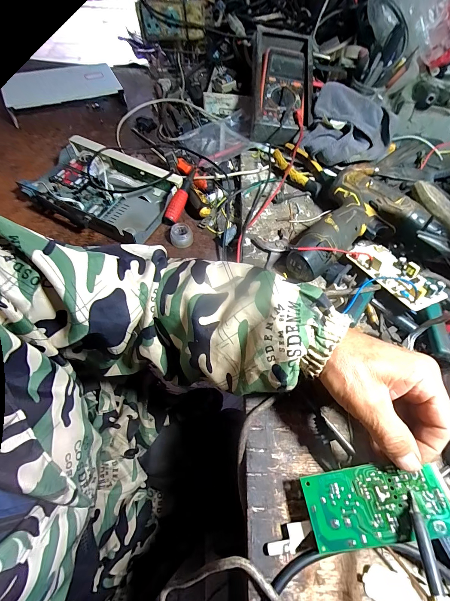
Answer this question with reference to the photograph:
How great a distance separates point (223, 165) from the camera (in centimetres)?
50.2

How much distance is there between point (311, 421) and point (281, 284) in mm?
149

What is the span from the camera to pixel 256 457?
0.891ft

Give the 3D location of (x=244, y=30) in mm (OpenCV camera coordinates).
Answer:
(41, -549, 564)

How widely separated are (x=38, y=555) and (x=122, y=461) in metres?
0.204

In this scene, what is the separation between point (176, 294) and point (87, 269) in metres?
0.090

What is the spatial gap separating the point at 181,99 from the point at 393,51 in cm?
38.3

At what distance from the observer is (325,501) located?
0.752ft

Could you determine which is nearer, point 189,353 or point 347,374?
point 347,374

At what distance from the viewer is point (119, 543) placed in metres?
0.434

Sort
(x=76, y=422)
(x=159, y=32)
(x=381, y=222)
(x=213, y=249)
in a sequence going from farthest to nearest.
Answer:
(x=159, y=32) → (x=213, y=249) → (x=381, y=222) → (x=76, y=422)

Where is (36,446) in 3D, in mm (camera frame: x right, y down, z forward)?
(-160, 124, 235)

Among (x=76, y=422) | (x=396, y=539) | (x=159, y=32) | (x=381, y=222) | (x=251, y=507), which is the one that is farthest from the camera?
(x=159, y=32)

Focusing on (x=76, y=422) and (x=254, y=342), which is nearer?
(x=254, y=342)

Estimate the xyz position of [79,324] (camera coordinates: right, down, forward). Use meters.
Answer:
(-0.135, 0.022, 0.256)

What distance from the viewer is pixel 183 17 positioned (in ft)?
1.607

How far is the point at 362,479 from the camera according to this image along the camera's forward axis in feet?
0.749

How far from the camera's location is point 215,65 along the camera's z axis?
1.929 feet

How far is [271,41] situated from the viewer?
1.696 feet

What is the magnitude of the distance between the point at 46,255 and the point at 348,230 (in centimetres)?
34.2

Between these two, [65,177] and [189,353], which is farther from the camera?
[65,177]

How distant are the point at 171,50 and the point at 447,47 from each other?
0.510 meters

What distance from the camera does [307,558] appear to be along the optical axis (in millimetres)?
230
